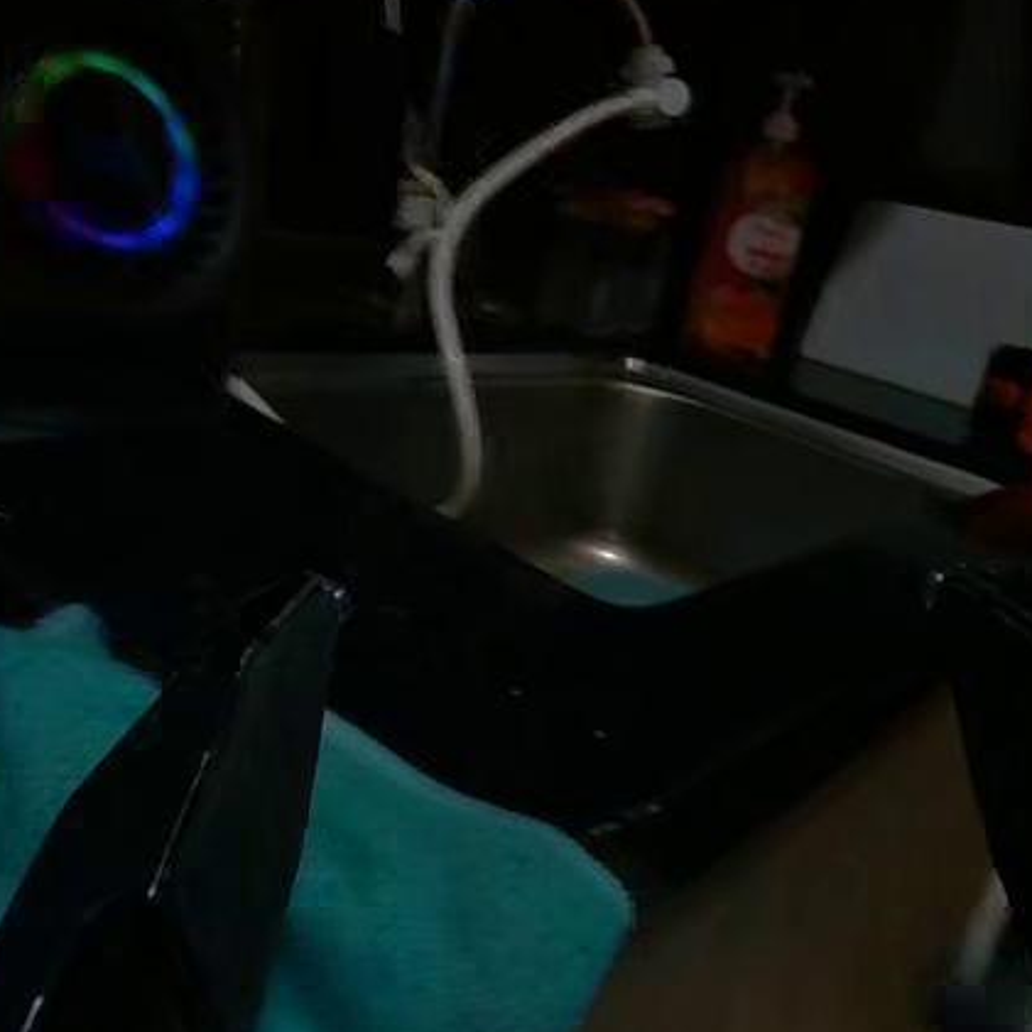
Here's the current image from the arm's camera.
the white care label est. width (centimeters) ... 6.7
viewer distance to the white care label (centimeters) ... 92.4
